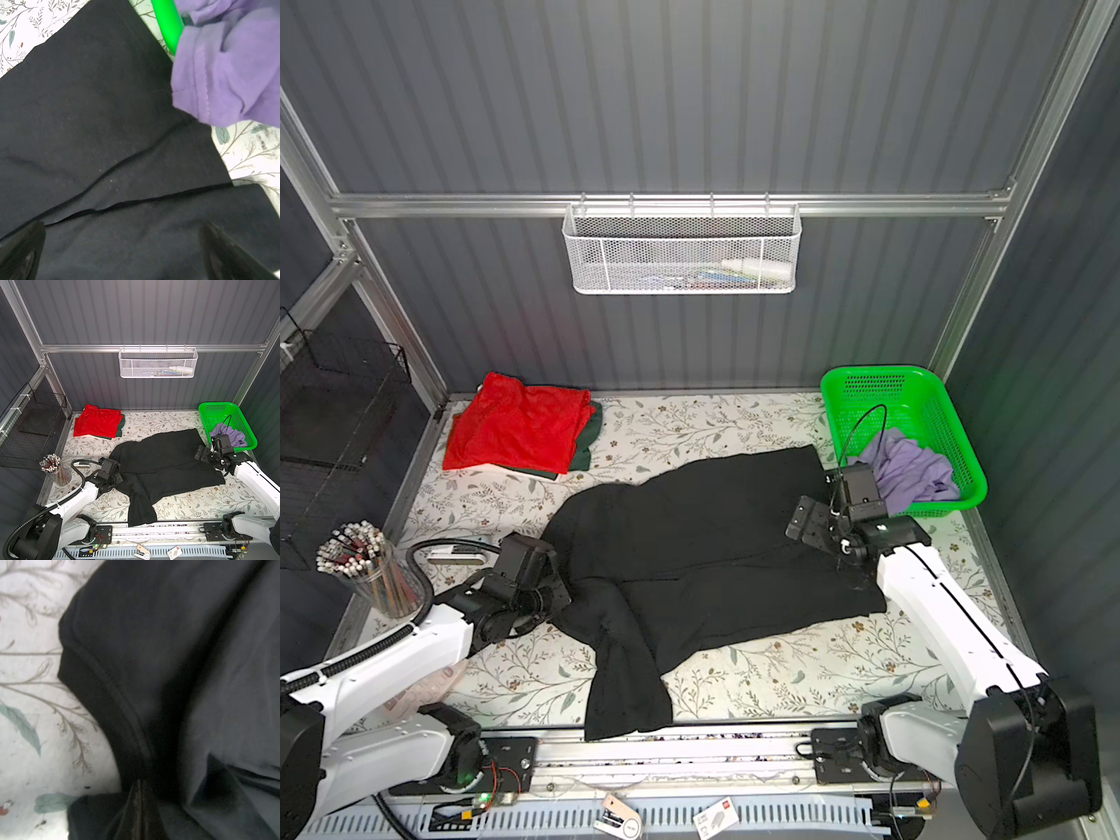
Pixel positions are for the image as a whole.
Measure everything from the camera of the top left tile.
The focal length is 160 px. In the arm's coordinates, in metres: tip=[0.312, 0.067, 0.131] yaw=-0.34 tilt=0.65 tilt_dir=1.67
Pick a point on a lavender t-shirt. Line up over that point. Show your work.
Lavender t-shirt: at (248, 74)
Going straight down, the gripper lands at: (149, 190)
Error right in the picture ≈ 0.069 m
Error up in the picture ≈ 0.078 m
Picture right, in the arm's axes = (cos(yaw), sin(yaw)) = (cos(-0.34), sin(-0.34)) = (0.943, -0.333)
Picture up, in the arm's axes = (-sin(yaw), cos(yaw)) = (0.333, 0.943)
Move = error right · picture right + error up · picture up = 0.069 · (0.943, -0.333) + 0.078 · (0.333, 0.943) = (0.091, 0.051) m
Target = tip + move = (0.312, 0.067) + (0.091, 0.051) = (0.403, 0.118) m
Length of the move = √(0.091² + 0.051²) = 0.104 m
Lined up already (within 0.02 m)? 0.104 ≥ 0.02, so no
